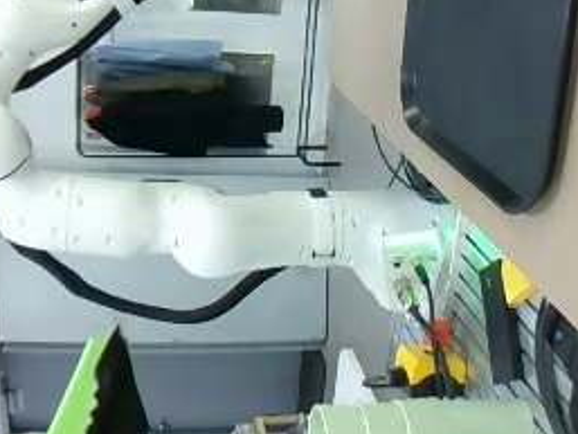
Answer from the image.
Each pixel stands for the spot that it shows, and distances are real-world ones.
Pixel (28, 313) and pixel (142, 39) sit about 5.6 ft from each other.
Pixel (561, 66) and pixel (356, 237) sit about 2.0 ft from each other.
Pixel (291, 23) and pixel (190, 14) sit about 1.8 ft from each other.
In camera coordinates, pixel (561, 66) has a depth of 1.8 ft.
